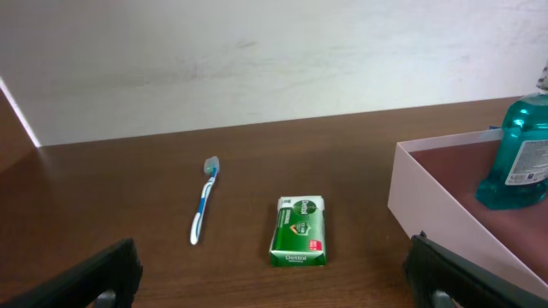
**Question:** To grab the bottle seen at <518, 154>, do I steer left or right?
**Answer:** Right

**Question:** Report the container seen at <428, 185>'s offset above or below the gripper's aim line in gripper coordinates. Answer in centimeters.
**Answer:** Down 7cm

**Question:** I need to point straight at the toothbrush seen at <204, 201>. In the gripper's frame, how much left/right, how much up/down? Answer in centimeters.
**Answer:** Left 10cm, down 16cm

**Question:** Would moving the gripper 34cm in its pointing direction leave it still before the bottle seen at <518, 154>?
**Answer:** No

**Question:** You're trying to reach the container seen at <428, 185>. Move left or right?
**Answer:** Right

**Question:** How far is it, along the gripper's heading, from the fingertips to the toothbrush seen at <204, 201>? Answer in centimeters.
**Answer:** 25cm

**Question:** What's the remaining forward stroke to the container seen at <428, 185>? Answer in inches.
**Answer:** 6in

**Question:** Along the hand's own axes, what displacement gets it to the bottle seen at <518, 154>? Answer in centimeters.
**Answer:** Right 25cm, down 5cm, forward 18cm

